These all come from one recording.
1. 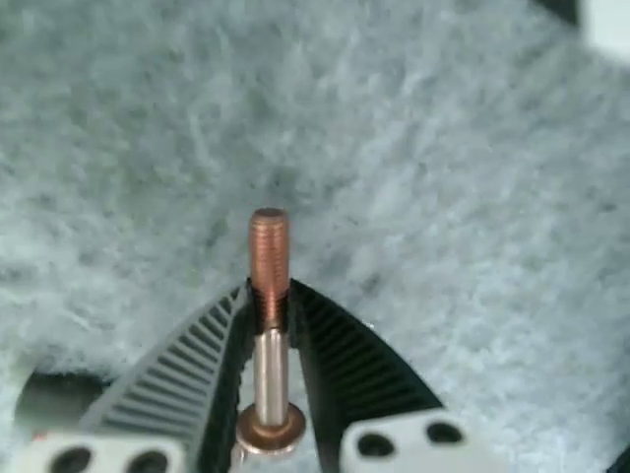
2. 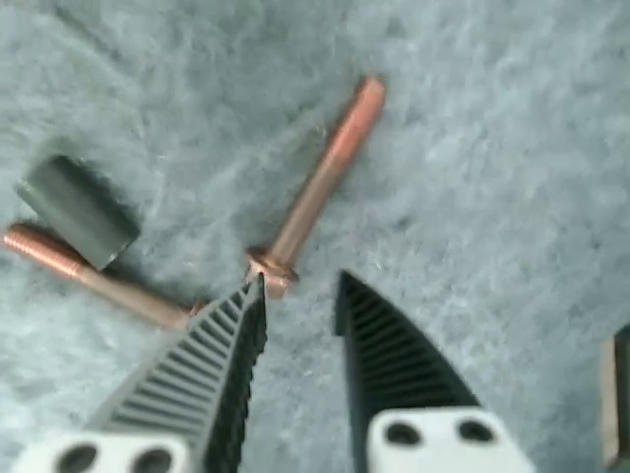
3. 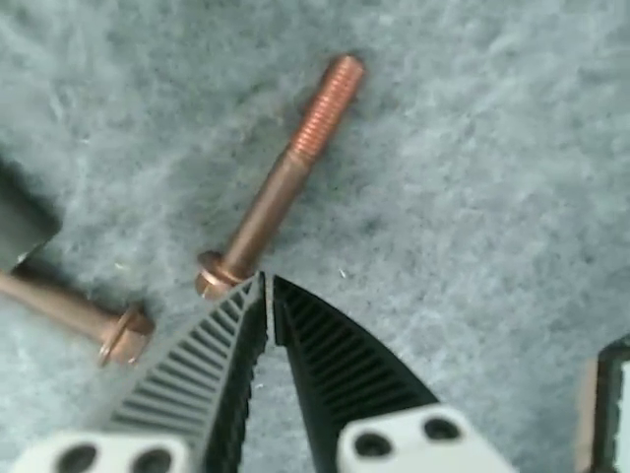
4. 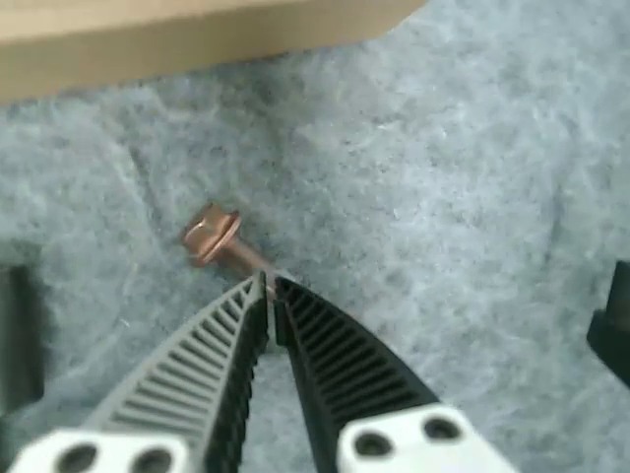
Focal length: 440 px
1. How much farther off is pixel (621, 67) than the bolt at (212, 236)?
Roughly 4.6cm.
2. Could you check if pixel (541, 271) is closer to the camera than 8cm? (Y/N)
N.
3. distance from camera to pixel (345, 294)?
Roughly 13.9cm.
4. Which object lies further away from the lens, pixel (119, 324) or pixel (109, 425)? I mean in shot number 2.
Pixel (119, 324).
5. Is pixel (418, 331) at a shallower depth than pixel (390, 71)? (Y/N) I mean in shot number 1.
N.
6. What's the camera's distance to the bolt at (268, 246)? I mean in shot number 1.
Roughly 11.2cm.
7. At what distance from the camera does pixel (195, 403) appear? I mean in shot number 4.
Roughly 8.3cm.
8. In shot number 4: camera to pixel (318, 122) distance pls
Roughly 13.9cm.
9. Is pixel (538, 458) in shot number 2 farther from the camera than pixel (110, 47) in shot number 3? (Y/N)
Y.
